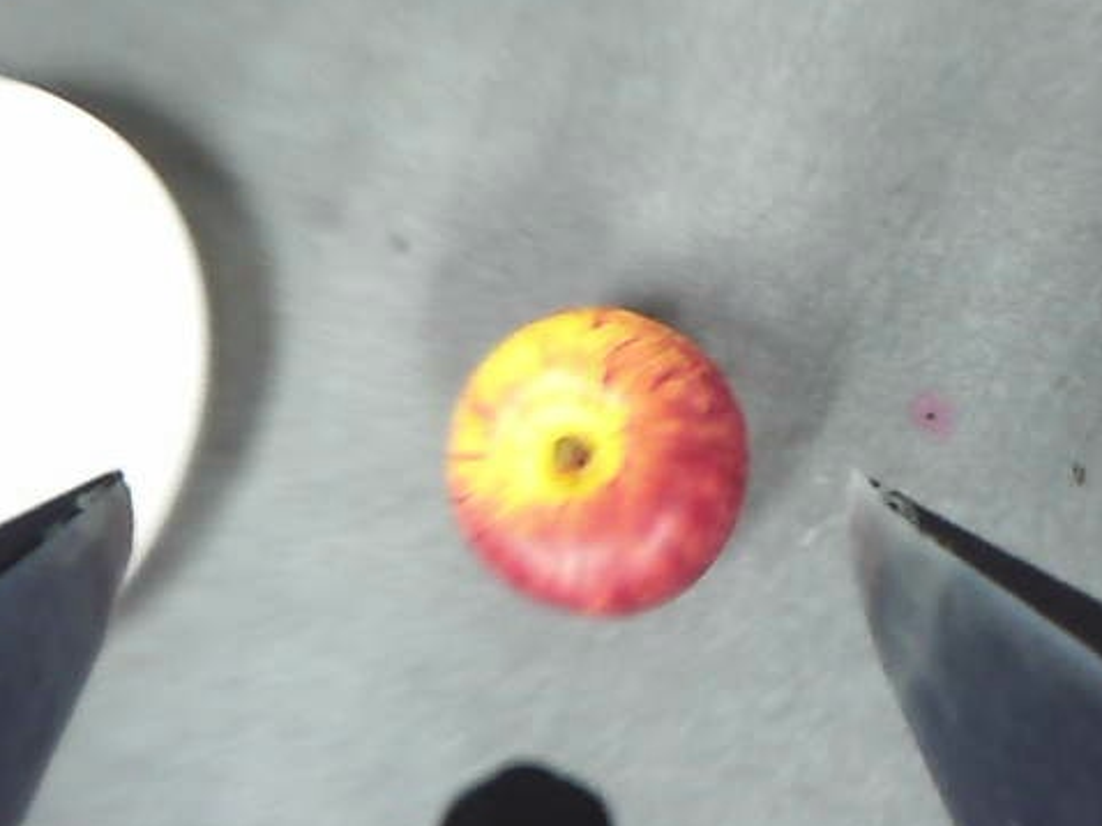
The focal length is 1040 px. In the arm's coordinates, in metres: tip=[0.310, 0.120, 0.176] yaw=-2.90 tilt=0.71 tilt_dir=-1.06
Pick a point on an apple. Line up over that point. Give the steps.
Apple: pixel (600, 460)
Spot straight below the gripper: (608, 552)
Error right in the image ≈ -0.001 m
Error up in the image ≈ 0.020 m
Image right, in the arm's axes = (cos(yaw), sin(yaw)) = (cos(-2.90), sin(-2.90)) = (-0.971, -0.239)
Image up, in the arm's axes = (-sin(yaw), cos(yaw)) = (0.239, -0.971)
Move = error right × image right + error up × image up = -0.001 × (-0.971, -0.239) + 0.020 × (0.239, -0.971) = (0.006, -0.019) m
Goal = tip + move = (0.310, 0.120) + (0.006, -0.019) = (0.316, 0.101) m
Distance to move = √(0.006² + (-0.019)²) = 0.01992 m
Lined up before the move (within 0.02 m)? 0.01992 < 0.02, so yes
